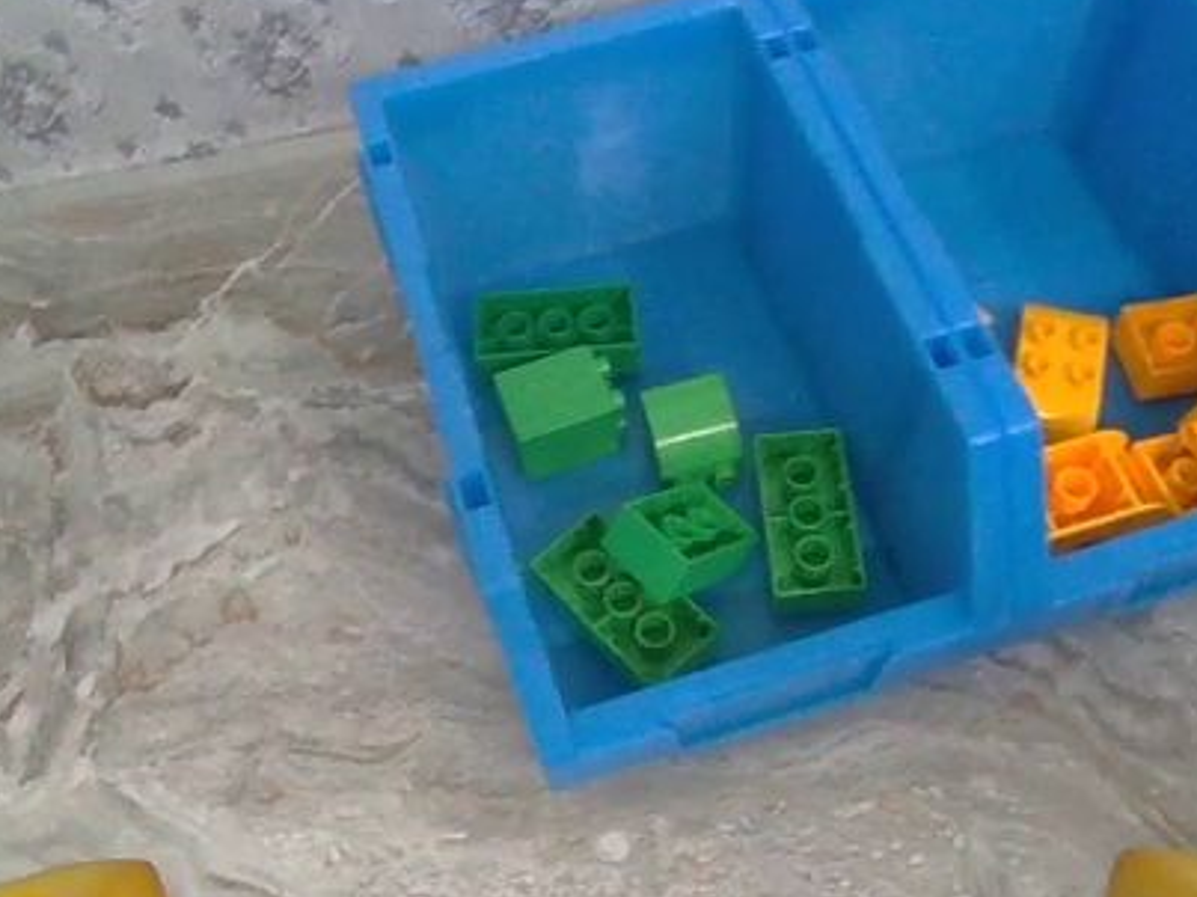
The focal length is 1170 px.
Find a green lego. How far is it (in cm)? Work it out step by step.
Pixel: (812, 524)
Edges: (763, 526), (857, 514)
Apparent size = √((857 − 763)² + (526 − 514)²) = 95 px
Actual size ≈ 3.5 cm
Distance = focal length × actual size / apparent size = 1170 × 3.5 / 95 = 43.1 cm
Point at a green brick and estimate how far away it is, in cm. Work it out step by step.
Pixel: (678, 539)
Edges: (640, 499), (722, 581)
Apparent size = √((722 − 640)² + (581 − 499)²) = 116 px
Actual size ≈ 4.0 cm
Distance = focal length × actual size / apparent size = 1170 × 4.0 / 116 = 40.3 cm
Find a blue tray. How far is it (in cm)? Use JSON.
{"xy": [1088, 102], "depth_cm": 48.4}
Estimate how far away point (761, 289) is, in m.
0.483
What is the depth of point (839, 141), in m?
0.381
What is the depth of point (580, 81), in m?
0.424
